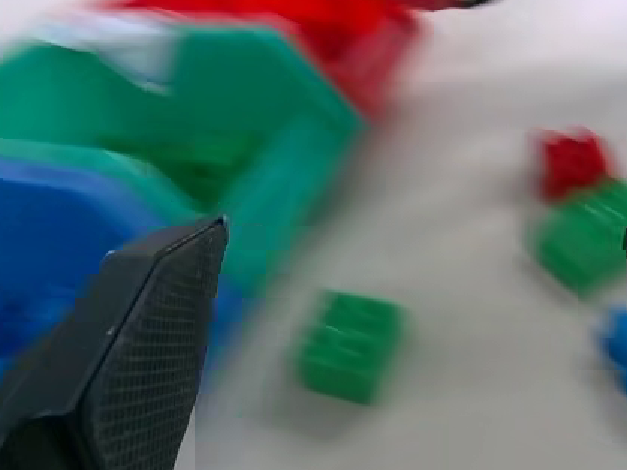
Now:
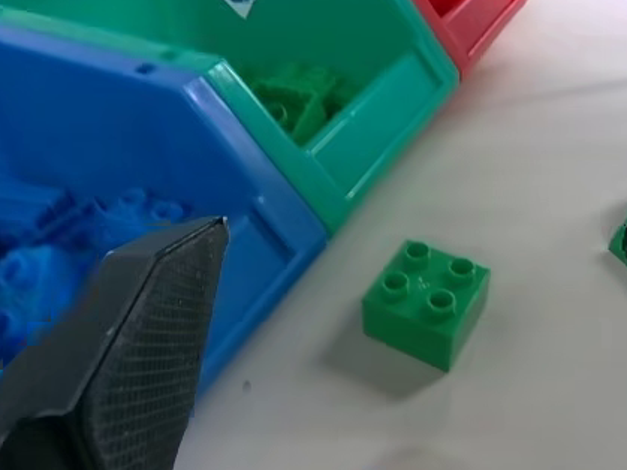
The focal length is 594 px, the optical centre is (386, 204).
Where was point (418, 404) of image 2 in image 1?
[349, 444]
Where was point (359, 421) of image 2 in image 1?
[297, 469]
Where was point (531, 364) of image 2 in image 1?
[450, 388]
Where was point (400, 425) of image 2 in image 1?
[334, 467]
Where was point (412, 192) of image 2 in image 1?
[331, 241]
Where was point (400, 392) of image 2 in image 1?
[332, 435]
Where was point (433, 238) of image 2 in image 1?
[353, 283]
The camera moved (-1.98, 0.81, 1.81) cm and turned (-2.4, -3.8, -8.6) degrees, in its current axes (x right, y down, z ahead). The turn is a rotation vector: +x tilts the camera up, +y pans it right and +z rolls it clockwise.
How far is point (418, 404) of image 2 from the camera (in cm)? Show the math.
Same point in image 1: (349, 444)
Lens distortion: small
Corrected for the turn = (349, 444) rotated by (2.4, 3.8, 8.6) degrees = (356, 410)
Disparity in x = 356 − 418 = -62 px
Pixels from centre = 356 − 386 = -30 px
Depth = (focal length × move right − pixels from centre × move ahead) / disparity = (594 × (-1.98) − (-30) × 1.81) / (-62) = (-1176.12 − (-54.3)) / (-62) = -1121.82 / (-62) = 18.1 cm
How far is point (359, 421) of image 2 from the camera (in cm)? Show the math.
Same point in image 1: (297, 469)
Lens distortion: small
Corrected for the turn = (297, 469) rotated by (2.4, 3.8, 8.6) degrees = (302, 425)
Disparity in x = 302 − 359 = -57 px
Pixels from centre = 302 − 386 = -84 px
Depth = (focal length × move right − pixels from centre × move ahead) / disparity = (594 × (-1.98) − (-84) × 1.81) / (-57) = (-1176.12 − (-152.04)) / (-57) = -1024.08 / (-57) = 18.0 cm
